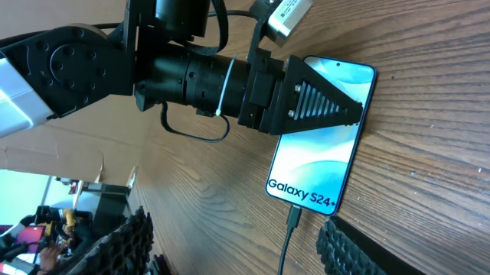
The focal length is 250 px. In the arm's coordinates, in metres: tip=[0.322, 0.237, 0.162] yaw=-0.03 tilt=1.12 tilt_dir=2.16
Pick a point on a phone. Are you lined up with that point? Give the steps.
Phone: at (314, 156)
Spot straight below the gripper: (409, 235)
Offset right in the image ≈ -0.068 m
Offset up in the image ≈ 0.080 m
Image right, in the arm's axes = (cos(yaw), sin(yaw)) = (cos(-0.03), sin(-0.03)) = (1.000, -0.030)
Image up, in the arm's axes = (-sin(yaw), cos(yaw)) = (0.030, 1.000)
Move = offset right × image right + offset up × image up = -0.068 × (1.000, -0.030) + 0.080 × (0.030, 1.000) = (-0.066, 0.082) m
Goal = tip + move = (0.322, 0.237) + (-0.066, 0.082) = (0.256, 0.319) m
Distance to move = √((-0.066)² + 0.082²) = 0.105 m
Lined up (within 0.02 m)? 0.105 ≥ 0.02, so no
